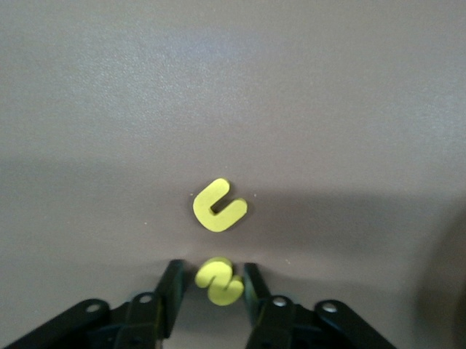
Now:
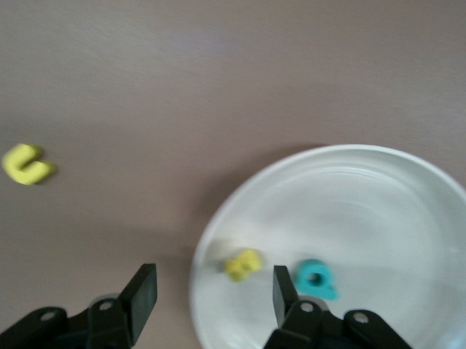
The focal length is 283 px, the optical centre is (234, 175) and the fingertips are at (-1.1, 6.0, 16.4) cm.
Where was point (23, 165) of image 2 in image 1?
[218, 206]
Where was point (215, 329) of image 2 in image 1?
out of view
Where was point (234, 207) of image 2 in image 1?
out of view
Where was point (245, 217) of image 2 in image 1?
out of view
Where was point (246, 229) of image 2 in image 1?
out of view
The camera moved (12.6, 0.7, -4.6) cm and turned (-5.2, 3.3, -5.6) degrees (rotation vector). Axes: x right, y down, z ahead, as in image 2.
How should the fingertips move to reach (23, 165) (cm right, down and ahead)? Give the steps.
In image 1: (218, 206)
Lens distortion: small
Without the rotation = (218, 206) rotated by (5.2, -3.3, 5.6) degrees = (200, 178)
Disparity in x = 200 - 23 = 177 px
Pixels from centre = 200 - 234 = -34 px
Depth = (focal length * move right - pixels from centre * move ahead) / disparity = (283 * 12.6 - (-34) * (-4.6)) / 177 = (3565.8 - 156.4) / 177 = 3409.4 / 177 = 19.3 cm
Right of the camera: about -14.6 cm
Down from the camera: about -0.7 cm
Offset = (right, down, depth) - fingertips = (-14.6, -0.7, 19.3) - (-1.1, 6.0, 16.4) = (-13.5, -6.7, 2.9) cm
Is that point where the fingertips would close? no
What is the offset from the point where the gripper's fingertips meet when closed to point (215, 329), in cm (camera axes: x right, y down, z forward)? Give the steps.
In image 1: out of view, so can't triangulate
Depth: about 19.6 cm
Right of the camera: about -1.4 cm
Down from the camera: about 10.8 cm
Offset = (right, down, depth) - fingertips = (-1.4, 10.8, 19.6) - (-1.1, 6.0, 16.4) = (-0.3, 4.8, 3.2) cm
Is that point where the fingertips would close? no
